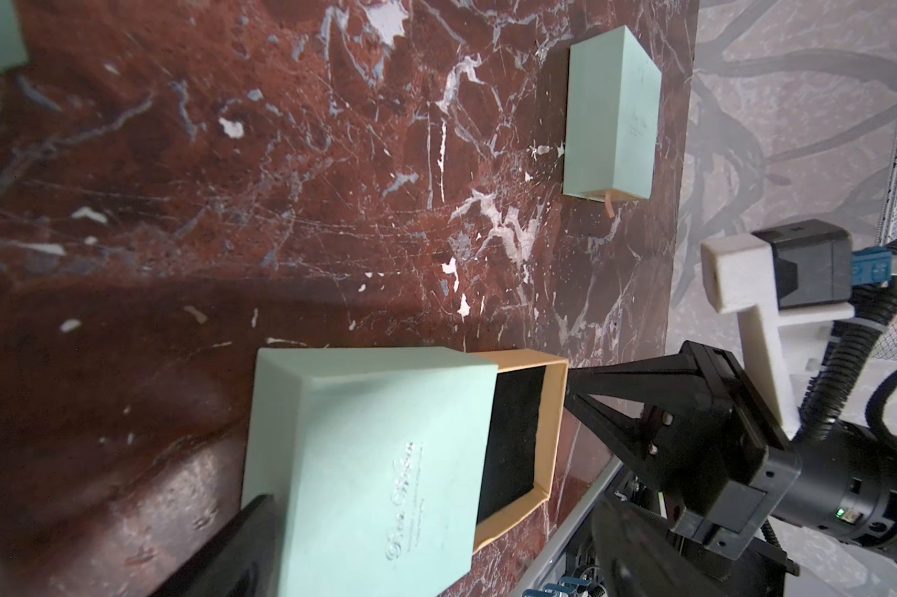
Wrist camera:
Getting the TCP in line with the box near <368, 435> takes 2.1 centimetres to the left and 0.7 centimetres up.
Depth-wise, along the approach, the box near <368, 435> lies in front of the fingers by 2.0 centimetres.
